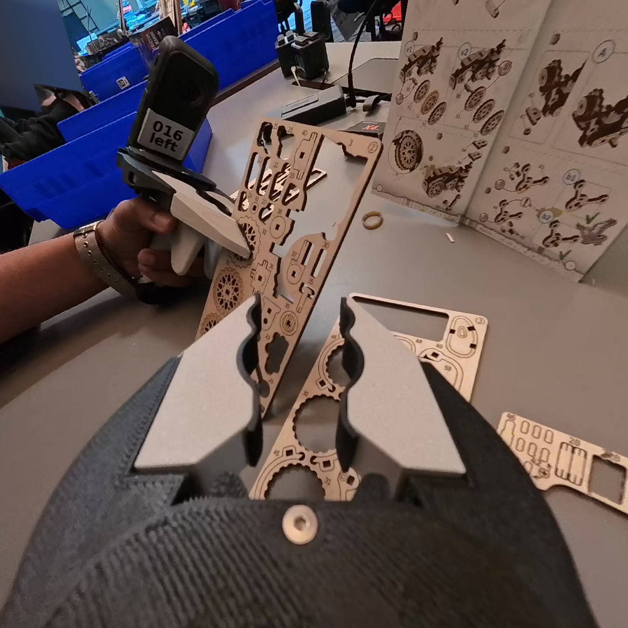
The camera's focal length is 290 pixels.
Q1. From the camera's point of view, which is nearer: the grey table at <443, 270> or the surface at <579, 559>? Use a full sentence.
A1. The grey table at <443, 270> and the surface at <579, 559> differ in depth, and the closer of them is the surface at <579, 559>.

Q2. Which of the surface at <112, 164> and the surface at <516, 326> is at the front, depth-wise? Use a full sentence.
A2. Of the surface at <112, 164> and the surface at <516, 326>, the one in front from the camera's view is the surface at <516, 326>.

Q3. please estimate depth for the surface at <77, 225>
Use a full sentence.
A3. Seen from the camera, the surface at <77, 225> lies at a depth of 19.0 in.

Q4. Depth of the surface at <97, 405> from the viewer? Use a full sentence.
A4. The picture puts the surface at <97, 405> at a depth of 9.0 in.

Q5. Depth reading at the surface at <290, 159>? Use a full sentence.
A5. The distance between the lens and the surface at <290, 159> is 6.4 in.

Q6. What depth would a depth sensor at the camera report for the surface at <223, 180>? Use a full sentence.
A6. The picture puts the surface at <223, 180> at a depth of 16.6 in.

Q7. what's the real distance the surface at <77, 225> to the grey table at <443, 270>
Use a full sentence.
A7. A straight line from the surface at <77, 225> to the grey table at <443, 270> would be 22.6 in long.

